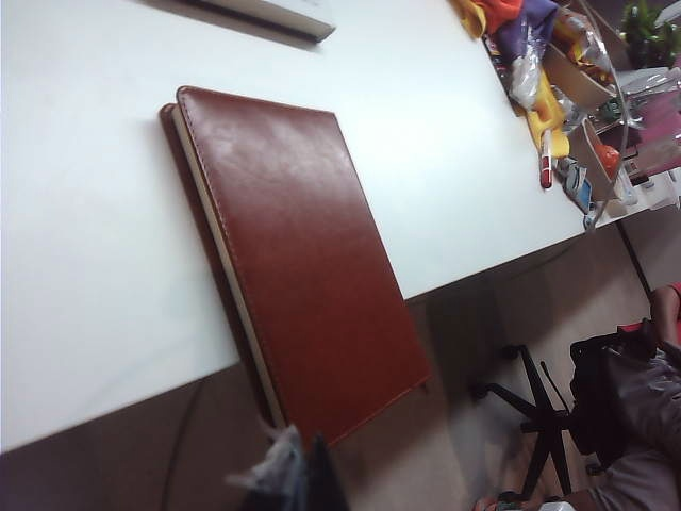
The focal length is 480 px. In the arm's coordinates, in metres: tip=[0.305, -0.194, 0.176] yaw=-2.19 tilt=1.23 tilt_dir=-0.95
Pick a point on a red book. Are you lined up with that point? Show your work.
Red book: at (309, 266)
Going straight down, the gripper lands at: (59, 510)
Offset right in the image ≈ 0.089 m
Offset up in the image ≈ 0.141 m
Image right, in the arm's axes = (cos(yaw), sin(yaw)) = (cos(-2.19), sin(-2.19)) = (-0.580, -0.814)
Image up, in the arm's axes = (-sin(yaw), cos(yaw)) = (0.814, -0.580)
Move = offset right × image right + offset up × image up = 0.089 × (-0.580, -0.814) + 0.141 × (0.814, -0.580) = (0.063, -0.154) m
New position = tip + move = (0.305, -0.194) + (0.063, -0.154) = (0.368, -0.348) m
Length of the move = √(0.063² + (-0.154)²) = 0.166 m
Lined up (within 0.02 m)? 0.166 ≥ 0.02, so no
